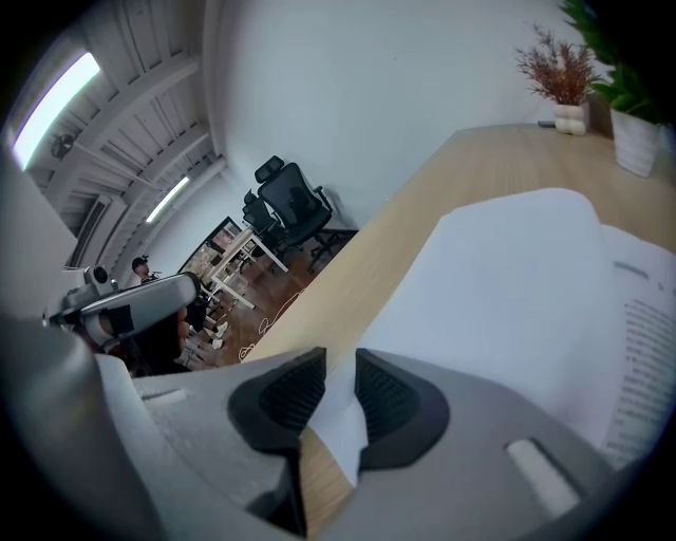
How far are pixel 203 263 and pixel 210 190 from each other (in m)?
1.941

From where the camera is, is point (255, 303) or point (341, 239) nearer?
point (341, 239)

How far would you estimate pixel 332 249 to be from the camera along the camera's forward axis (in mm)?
1938

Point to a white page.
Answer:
(507,286)

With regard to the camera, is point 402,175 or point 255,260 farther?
point 255,260

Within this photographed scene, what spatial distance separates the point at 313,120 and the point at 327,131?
15.1 centimetres

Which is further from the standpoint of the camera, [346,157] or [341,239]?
[341,239]

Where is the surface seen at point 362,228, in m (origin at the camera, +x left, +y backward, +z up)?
(-0.043, -0.280, 0.071)

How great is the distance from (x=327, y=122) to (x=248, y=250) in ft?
9.134

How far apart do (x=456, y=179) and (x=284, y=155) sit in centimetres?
183.2

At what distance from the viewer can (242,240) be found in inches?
68.91

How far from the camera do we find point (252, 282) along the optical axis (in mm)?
2695

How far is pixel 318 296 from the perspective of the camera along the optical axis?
8.50 inches

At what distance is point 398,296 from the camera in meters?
0.148

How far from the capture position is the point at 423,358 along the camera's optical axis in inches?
4.18

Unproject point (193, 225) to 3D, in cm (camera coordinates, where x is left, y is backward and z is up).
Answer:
(379.7, -322.7, 110.7)

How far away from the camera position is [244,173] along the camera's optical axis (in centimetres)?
276.7

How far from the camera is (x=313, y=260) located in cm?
189.1
